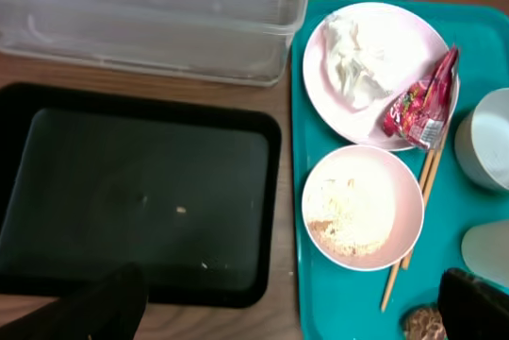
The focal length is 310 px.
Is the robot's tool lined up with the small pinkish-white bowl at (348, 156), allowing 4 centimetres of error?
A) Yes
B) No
B) No
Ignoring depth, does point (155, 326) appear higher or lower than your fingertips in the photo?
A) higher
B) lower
B) lower
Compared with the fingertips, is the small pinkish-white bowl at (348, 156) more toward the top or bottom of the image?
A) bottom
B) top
B) top
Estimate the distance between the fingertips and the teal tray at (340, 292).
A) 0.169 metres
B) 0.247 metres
B) 0.247 metres
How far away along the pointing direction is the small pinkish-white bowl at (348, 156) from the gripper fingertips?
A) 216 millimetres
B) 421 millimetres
A) 216 millimetres
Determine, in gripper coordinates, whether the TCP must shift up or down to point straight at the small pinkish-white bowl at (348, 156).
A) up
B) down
B) down
